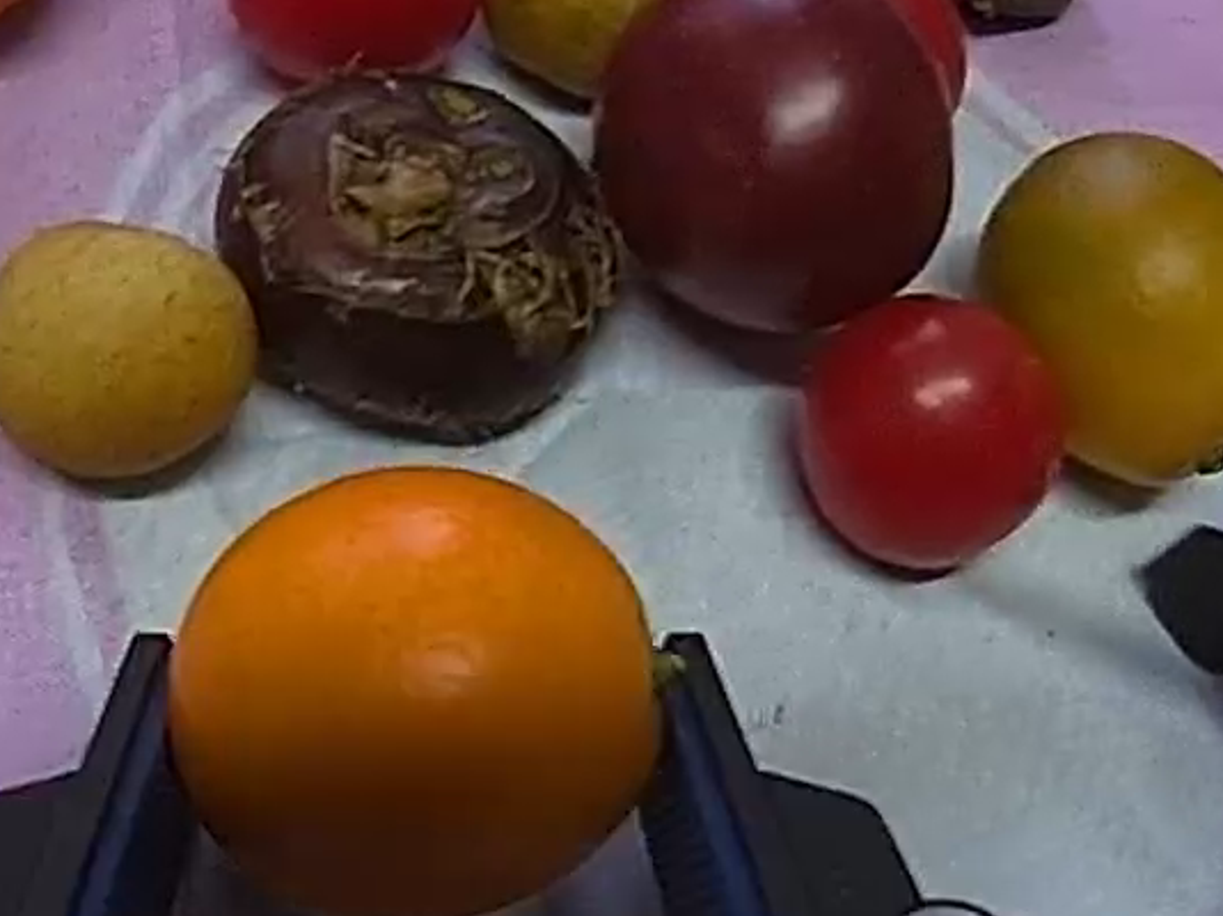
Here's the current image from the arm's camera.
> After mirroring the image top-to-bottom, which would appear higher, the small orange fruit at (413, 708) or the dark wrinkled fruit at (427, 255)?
the small orange fruit
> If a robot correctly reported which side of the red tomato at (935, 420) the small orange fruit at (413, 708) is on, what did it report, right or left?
left
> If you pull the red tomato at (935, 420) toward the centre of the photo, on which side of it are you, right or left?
left
